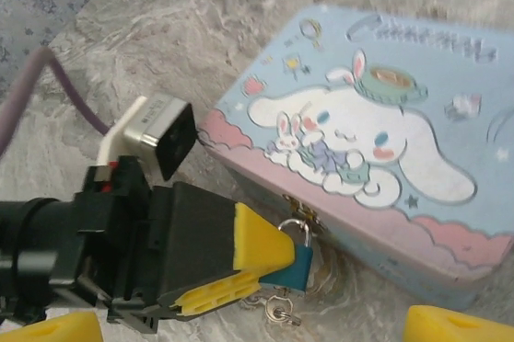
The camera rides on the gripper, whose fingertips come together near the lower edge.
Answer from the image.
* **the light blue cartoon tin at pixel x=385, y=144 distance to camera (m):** 0.17
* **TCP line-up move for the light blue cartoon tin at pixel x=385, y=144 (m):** right: 0.07 and up: 0.02
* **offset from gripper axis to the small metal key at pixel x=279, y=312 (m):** right: 0.02 and down: 0.10
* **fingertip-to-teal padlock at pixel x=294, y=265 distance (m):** 0.10
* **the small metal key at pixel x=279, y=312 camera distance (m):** 0.23
